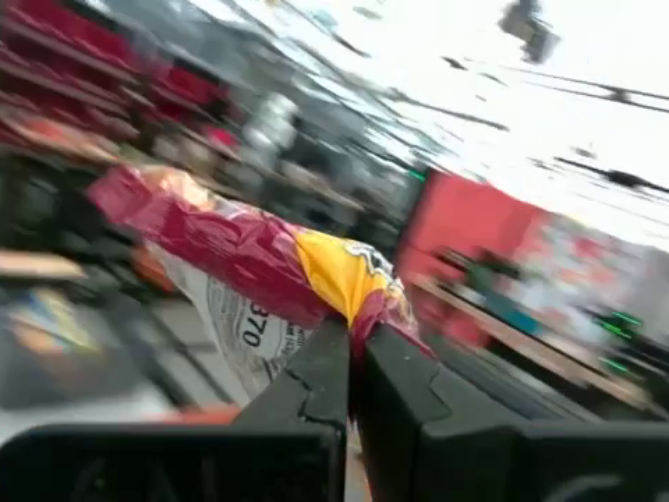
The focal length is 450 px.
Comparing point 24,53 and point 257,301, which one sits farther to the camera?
point 24,53

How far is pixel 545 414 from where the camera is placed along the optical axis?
7.211 ft

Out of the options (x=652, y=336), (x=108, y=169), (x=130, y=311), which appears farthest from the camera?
(x=108, y=169)

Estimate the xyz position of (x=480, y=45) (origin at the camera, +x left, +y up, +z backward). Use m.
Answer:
(-1.263, 1.798, -4.030)

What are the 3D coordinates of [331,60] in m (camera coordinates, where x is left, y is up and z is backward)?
(0.045, 1.922, -4.553)

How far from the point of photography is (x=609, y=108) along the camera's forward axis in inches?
140.54

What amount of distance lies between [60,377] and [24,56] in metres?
3.965

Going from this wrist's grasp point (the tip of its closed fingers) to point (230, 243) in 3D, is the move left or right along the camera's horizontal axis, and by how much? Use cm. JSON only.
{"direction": "left", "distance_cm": 2.8}

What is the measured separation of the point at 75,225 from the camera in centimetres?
268.9

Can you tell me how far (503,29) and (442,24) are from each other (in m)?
0.544

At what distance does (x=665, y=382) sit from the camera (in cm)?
229.8

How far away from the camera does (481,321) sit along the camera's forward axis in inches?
99.61

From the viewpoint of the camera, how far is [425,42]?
13.906ft

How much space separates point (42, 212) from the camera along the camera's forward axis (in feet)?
8.186

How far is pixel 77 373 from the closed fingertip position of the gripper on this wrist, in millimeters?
488

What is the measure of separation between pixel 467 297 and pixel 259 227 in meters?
2.680

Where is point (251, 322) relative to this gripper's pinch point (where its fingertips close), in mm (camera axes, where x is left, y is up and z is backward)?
(24, 0, -9)

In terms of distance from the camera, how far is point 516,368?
2.630 meters

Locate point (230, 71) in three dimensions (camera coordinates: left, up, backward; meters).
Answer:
(1.083, 1.855, -4.584)

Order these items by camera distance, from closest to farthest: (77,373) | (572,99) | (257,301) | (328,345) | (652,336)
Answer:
(328,345), (257,301), (77,373), (652,336), (572,99)

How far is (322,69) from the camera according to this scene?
4.578m

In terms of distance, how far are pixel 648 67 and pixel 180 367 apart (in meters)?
4.105

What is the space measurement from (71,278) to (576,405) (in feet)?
8.009

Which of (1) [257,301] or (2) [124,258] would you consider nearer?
(1) [257,301]

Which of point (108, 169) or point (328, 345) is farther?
point (108, 169)

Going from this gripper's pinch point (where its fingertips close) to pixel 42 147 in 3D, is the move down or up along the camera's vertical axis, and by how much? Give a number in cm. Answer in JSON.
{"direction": "up", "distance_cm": 66.7}

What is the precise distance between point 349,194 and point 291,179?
819 millimetres
